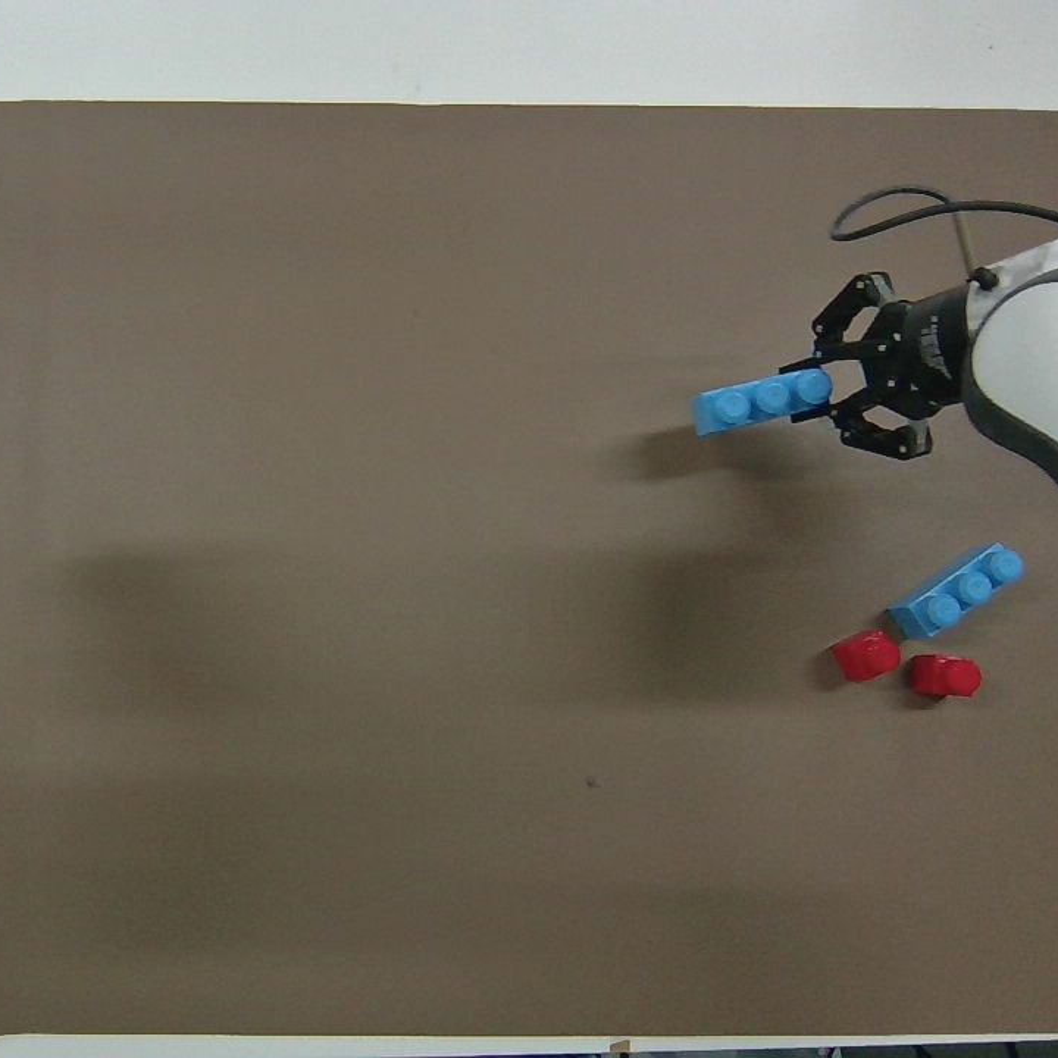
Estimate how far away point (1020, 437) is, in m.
0.484
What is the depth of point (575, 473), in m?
0.863
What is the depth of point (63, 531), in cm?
85.6
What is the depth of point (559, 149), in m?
0.893
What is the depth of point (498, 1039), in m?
0.814
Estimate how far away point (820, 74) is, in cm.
90.6
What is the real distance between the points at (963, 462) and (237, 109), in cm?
70.4
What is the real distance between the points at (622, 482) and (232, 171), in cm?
44.0
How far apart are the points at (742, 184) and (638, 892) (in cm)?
61.5
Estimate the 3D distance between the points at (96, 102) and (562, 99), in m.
0.416
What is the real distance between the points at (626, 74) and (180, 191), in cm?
41.4
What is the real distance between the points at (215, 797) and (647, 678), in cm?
37.4
